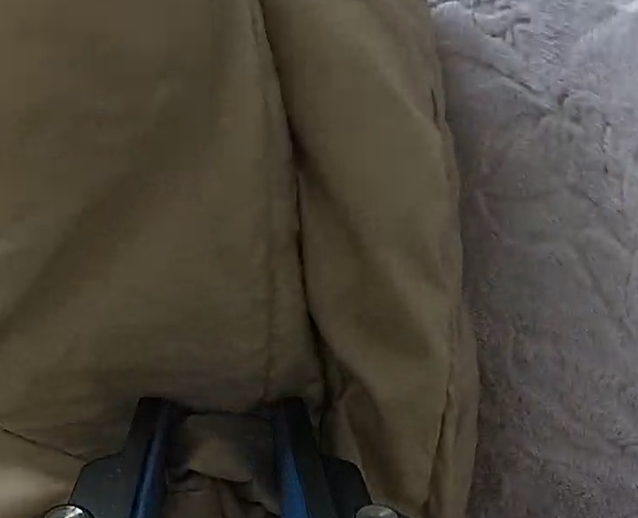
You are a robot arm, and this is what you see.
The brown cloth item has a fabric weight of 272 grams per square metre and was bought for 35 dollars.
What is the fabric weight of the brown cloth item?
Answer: The brown cloth item has a fabric weight of 272 grams per square metre.
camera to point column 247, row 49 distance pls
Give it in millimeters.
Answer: 105
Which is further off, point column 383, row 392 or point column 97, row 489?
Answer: point column 383, row 392
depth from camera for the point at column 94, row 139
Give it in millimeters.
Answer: 98
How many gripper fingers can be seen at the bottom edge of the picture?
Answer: Two gripper fingers
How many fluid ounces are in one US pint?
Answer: 16 fluid ounces
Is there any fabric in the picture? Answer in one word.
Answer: Yes
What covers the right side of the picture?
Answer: It is a soft, fuzzy grey fabric that looks like a plush blanket.
